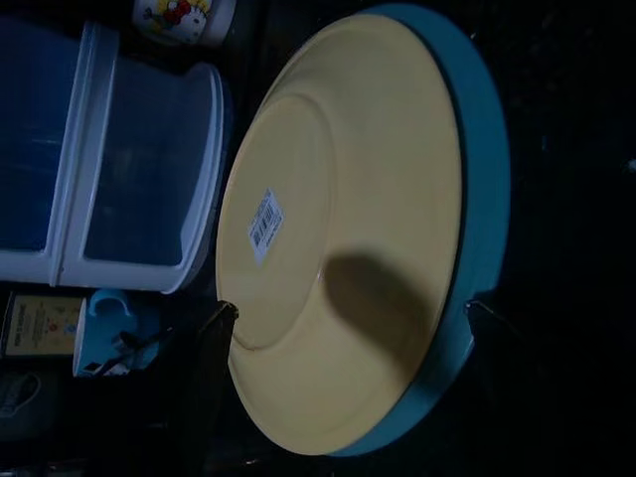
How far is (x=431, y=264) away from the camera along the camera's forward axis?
115mm

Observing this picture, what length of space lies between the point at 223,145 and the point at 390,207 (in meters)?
0.237

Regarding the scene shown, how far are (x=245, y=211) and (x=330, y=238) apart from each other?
11.0cm

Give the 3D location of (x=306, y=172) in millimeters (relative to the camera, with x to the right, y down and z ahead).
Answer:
(-6, -30, 189)

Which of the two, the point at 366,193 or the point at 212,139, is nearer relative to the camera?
the point at 366,193

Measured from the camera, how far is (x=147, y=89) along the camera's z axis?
432 mm

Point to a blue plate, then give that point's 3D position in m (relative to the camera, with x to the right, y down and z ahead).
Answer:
[482,200], at (0.044, -0.010, 0.109)

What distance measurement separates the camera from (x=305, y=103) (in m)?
0.196

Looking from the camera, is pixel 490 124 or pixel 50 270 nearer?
pixel 490 124

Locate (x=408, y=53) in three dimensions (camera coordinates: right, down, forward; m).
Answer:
(0.029, -0.061, 0.133)

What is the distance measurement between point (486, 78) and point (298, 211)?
0.100m

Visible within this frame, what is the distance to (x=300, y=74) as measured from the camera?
0.659ft

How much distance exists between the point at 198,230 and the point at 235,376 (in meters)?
0.163

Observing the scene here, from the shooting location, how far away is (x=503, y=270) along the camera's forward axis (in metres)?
0.111

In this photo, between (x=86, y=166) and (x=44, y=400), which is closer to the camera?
(x=86, y=166)

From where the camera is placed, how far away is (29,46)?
373 mm

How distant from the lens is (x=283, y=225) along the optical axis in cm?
20.2

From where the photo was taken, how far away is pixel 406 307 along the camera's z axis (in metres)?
0.119
